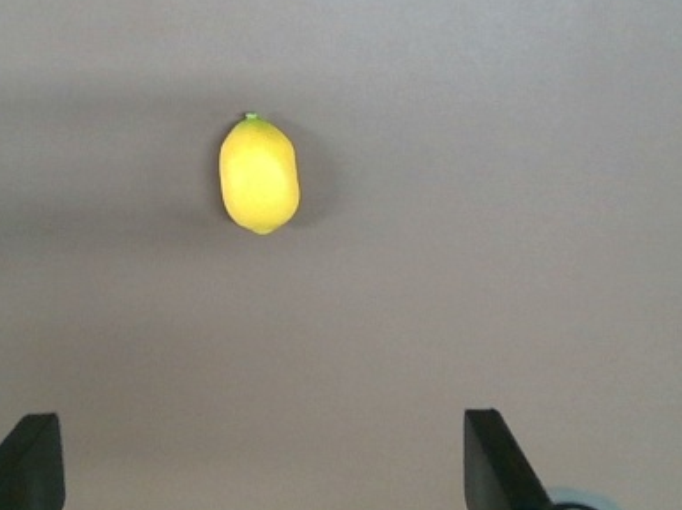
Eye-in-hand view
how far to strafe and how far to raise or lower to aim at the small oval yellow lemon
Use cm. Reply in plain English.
2.5 cm to the left and 3.5 cm up in the tool frame.
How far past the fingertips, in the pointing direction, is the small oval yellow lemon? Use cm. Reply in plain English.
I'd say 34.2 cm.
